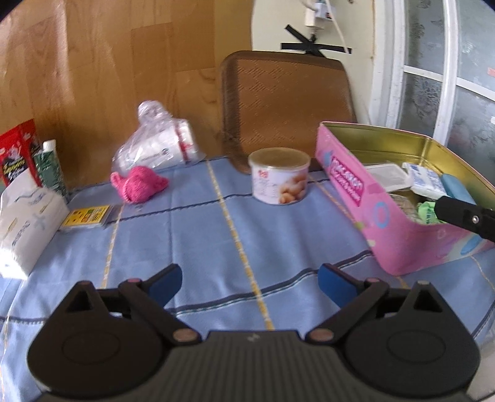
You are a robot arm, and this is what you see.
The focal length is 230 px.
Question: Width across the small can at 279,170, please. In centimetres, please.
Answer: Around 7.4 cm

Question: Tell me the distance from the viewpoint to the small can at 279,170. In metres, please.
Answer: Around 0.282 m

